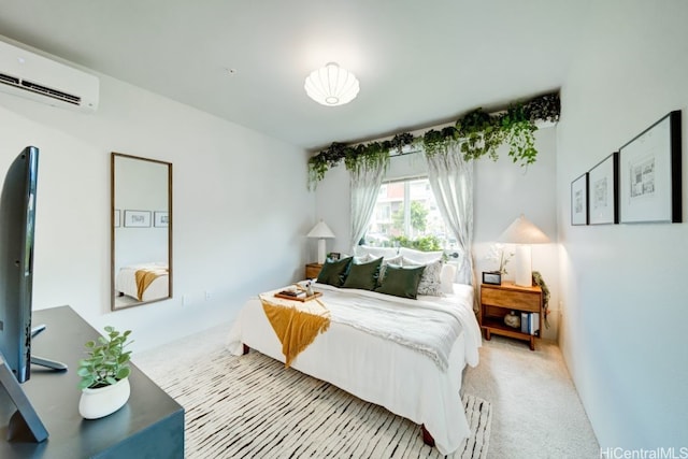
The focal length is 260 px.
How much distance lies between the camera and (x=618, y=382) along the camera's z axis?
49.8 inches

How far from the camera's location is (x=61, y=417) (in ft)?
2.45

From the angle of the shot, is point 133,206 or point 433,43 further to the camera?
point 133,206

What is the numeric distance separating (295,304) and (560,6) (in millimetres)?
2910

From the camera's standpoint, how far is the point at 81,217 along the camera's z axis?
233 cm

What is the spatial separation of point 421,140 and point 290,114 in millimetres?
1755

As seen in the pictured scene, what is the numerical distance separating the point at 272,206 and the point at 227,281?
4.21 feet

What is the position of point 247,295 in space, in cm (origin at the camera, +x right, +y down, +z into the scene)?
(-139, 95, 376)

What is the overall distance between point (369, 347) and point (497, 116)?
2.94 metres

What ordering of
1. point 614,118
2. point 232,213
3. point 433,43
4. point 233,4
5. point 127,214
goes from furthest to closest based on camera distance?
1. point 232,213
2. point 127,214
3. point 433,43
4. point 233,4
5. point 614,118

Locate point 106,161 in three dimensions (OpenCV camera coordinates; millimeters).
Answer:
(-2257, -645, 2479)

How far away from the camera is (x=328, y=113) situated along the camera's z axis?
10.6 feet

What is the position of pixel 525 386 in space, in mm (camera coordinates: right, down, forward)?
(1468, 1272, 2109)

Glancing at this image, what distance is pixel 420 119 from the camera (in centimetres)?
336

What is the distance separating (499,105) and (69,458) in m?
3.87

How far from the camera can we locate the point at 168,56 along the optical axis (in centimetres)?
218

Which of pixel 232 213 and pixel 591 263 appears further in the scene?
pixel 232 213

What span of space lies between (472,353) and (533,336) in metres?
1.01

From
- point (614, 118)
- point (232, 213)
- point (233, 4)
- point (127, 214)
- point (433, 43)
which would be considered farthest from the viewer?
point (232, 213)

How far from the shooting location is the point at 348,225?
4434mm

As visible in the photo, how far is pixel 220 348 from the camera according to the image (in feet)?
9.05

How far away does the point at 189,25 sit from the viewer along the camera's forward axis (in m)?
1.85

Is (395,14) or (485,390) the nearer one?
(395,14)
